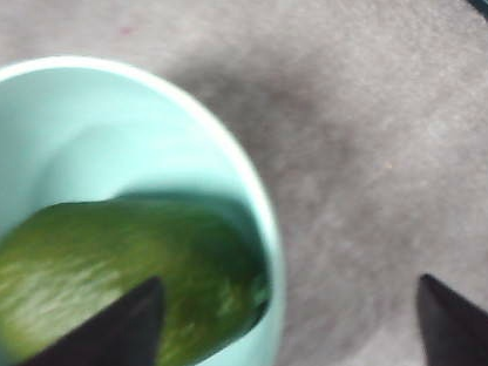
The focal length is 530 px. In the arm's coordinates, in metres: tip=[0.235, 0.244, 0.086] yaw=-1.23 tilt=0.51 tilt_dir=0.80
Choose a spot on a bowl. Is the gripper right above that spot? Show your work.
Bowl: pixel (256, 191)
Where the gripper would land: (332, 267)
Offset right in the picture ≈ -0.011 m
Offset up in the picture ≈ 0.024 m
Picture right, in the arm's axes = (cos(yaw), sin(yaw)) = (cos(-1.23), sin(-1.23)) = (0.334, -0.942)
Picture up, in the arm's axes = (-sin(yaw), cos(yaw)) = (0.942, 0.334)
Move = offset right · picture right + offset up · picture up = -0.011 · (0.334, -0.942) + 0.024 · (0.942, 0.334) = (0.019, 0.018) m
New position = tip + move = (0.235, 0.244) + (0.019, 0.018) = (0.254, 0.262) m
Length of the move = √(0.019² + 0.018²) = 0.026 m
Lined up (within 0.02 m)? 0.026 ≥ 0.02, so no
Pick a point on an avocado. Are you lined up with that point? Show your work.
Avocado: pixel (109, 279)
Where the gripper would land: (332, 267)
Offset right in the picture ≈ -0.052 m
Offset up in the picture ≈ 0.000 m
Picture right, in the arm's axes = (cos(yaw), sin(yaw)) = (cos(-1.23), sin(-1.23)) = (0.334, -0.942)
Picture up, in the arm's axes = (-sin(yaw), cos(yaw)) = (0.942, 0.334)
Move = offset right · picture right + offset up · picture up = -0.052 · (0.334, -0.942) + 0.000 · (0.942, 0.334) = (-0.017, 0.049) m
New position = tip + move = (0.235, 0.244) + (-0.017, 0.049) = (0.218, 0.293) m
Length of the move = √((-0.017)² + 0.049²) = 0.052 m
Lined up (within 0.02 m)? 0.052 ≥ 0.02, so no
